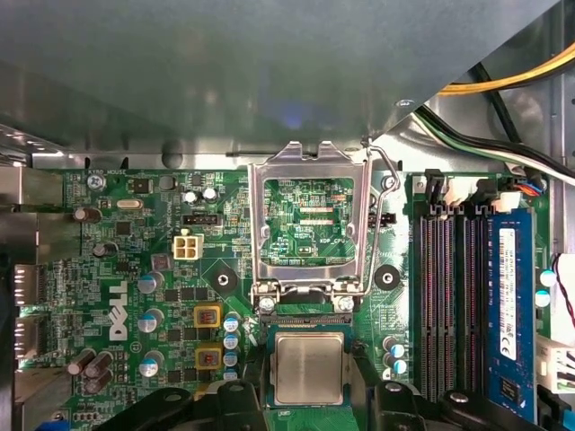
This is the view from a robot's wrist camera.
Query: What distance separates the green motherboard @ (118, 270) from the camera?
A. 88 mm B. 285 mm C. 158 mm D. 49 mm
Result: C. 158 mm
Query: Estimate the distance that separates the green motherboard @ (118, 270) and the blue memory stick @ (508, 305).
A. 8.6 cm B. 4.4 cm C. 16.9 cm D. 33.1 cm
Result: C. 16.9 cm
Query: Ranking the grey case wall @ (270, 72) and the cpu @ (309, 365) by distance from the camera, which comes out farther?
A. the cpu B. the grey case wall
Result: A. the cpu
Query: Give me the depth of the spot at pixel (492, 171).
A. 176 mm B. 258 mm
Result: A. 176 mm
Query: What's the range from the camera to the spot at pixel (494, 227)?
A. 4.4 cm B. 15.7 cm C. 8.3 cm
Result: B. 15.7 cm
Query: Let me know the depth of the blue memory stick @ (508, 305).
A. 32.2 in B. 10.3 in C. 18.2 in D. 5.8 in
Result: D. 5.8 in
